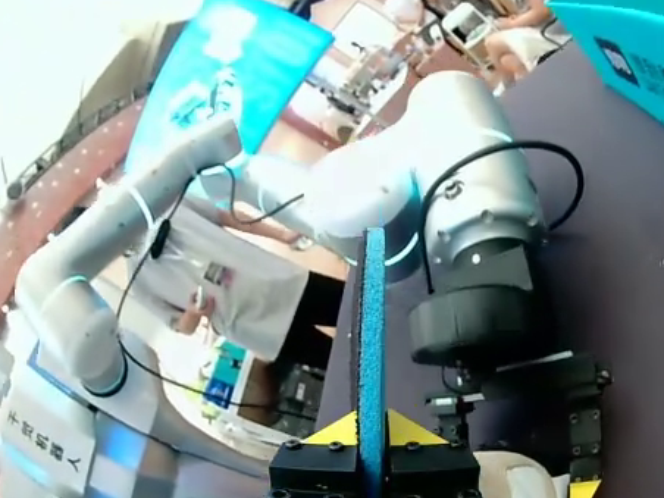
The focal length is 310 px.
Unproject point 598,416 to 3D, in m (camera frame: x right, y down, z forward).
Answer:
(0.143, 0.086, 0.102)

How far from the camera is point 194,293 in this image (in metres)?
1.003

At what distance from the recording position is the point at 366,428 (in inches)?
3.09

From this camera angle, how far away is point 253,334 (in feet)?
3.439

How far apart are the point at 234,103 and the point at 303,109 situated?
395.9 centimetres

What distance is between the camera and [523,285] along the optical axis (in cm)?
14.3

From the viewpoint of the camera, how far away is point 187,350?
87.30 inches

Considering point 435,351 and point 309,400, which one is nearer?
point 435,351

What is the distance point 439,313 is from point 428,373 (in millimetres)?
223

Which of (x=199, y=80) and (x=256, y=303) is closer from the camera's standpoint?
(x=256, y=303)

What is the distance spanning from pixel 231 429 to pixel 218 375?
0.467m

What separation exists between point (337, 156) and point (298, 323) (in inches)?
35.77

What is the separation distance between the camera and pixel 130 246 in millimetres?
445

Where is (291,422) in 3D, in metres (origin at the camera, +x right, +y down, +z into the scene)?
(-0.284, 1.066, 1.713)

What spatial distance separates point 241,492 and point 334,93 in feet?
16.545

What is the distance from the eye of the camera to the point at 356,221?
10.77 inches

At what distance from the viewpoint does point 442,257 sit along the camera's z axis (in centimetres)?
21.5

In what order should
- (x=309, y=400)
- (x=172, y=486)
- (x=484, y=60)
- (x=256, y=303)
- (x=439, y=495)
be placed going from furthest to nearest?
1. (x=484, y=60)
2. (x=309, y=400)
3. (x=256, y=303)
4. (x=172, y=486)
5. (x=439, y=495)

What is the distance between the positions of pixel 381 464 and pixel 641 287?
23.0 centimetres

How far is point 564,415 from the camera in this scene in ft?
0.499

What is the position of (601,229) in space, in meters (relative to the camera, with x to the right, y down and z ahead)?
(0.238, -0.029, 0.201)

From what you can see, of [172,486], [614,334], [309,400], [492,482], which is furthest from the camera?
[309,400]

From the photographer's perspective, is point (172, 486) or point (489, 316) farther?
point (172, 486)
